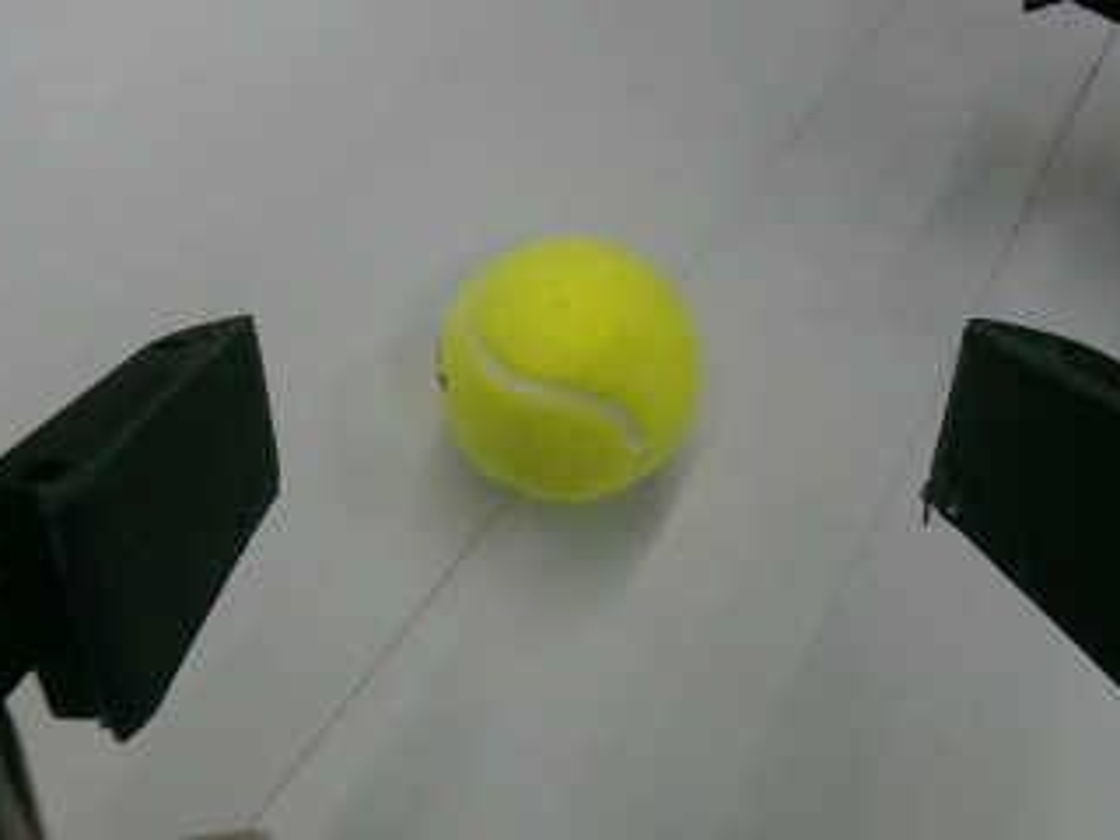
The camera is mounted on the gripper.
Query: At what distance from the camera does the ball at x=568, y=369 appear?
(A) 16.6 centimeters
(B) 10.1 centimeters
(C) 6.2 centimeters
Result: (A) 16.6 centimeters
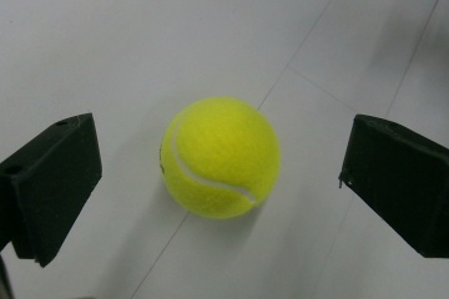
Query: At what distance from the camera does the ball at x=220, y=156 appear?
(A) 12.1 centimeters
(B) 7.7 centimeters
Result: (A) 12.1 centimeters
